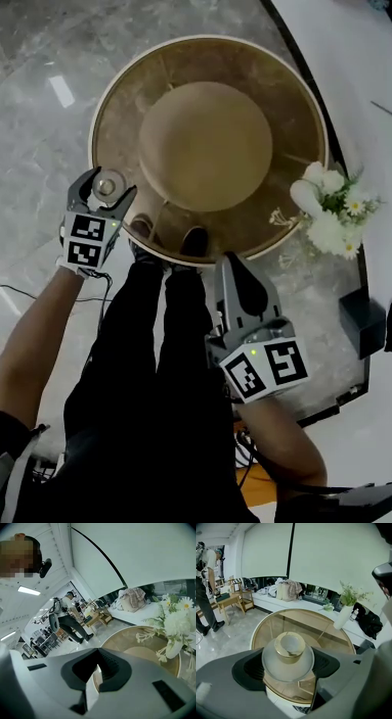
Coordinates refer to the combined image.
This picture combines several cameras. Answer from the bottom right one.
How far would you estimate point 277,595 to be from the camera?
33.78 inches

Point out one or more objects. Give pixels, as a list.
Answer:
- small glass container (288, 655)

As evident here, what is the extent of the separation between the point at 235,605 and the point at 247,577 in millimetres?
912

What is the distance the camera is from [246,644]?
589 millimetres

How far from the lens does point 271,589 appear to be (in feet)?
2.743

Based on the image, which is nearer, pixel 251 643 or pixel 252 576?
pixel 251 643

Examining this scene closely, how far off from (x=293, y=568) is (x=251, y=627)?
120.5 cm

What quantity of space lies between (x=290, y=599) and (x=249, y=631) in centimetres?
83.4

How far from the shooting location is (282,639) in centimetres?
7.5

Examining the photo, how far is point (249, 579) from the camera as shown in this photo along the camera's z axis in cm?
85.3

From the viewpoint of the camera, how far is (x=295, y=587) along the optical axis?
2.595 ft

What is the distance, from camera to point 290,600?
0.896 metres

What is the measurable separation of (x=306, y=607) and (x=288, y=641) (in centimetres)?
78.6

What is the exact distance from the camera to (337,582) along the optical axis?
0.624 metres

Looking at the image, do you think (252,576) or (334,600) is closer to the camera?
(334,600)

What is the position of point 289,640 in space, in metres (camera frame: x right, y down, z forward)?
(-0.006, 0.026, 0.076)

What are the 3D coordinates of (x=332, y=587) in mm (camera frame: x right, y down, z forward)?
(557, -465, 686)

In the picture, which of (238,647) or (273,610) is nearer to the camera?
(238,647)
